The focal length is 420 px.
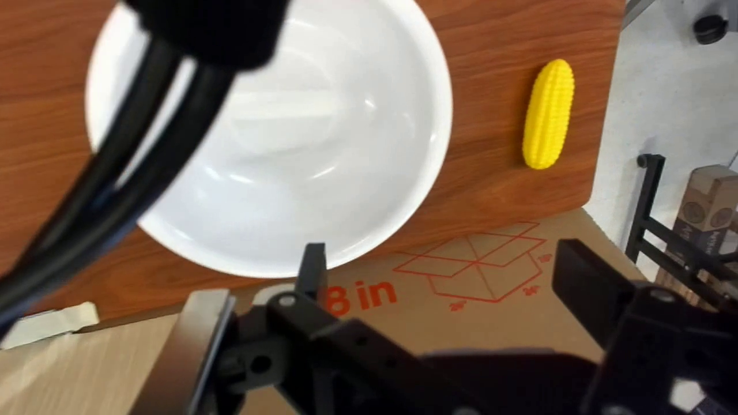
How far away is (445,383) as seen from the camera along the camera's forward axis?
0.08 metres

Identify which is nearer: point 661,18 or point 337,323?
point 337,323

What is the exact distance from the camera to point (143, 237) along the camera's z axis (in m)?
0.35

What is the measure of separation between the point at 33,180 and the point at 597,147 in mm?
458

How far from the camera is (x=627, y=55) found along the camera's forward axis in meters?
1.19

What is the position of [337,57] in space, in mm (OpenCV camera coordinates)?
(-23, -105, 294)

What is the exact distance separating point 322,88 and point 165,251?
191 millimetres

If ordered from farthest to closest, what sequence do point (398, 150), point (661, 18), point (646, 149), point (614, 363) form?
point (646, 149), point (661, 18), point (398, 150), point (614, 363)

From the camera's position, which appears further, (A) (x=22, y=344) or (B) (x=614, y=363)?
(A) (x=22, y=344)

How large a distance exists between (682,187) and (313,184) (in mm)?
1618

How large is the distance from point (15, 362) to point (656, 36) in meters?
1.51

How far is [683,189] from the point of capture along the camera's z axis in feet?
4.88

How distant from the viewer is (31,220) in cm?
32.0

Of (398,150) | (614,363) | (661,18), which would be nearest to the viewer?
(614,363)

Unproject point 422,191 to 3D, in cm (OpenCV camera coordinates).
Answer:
(3.6, -1.2, 29.3)

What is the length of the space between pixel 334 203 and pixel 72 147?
0.620 ft

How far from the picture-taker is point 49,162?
302 millimetres

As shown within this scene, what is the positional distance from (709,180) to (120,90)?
1736 mm

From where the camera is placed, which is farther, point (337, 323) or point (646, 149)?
point (646, 149)

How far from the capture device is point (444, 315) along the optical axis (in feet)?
1.14

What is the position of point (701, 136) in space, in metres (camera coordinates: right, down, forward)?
(1.081, -0.239, 1.384)

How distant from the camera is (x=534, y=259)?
15.06 inches

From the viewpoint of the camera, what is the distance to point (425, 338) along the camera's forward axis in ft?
1.09
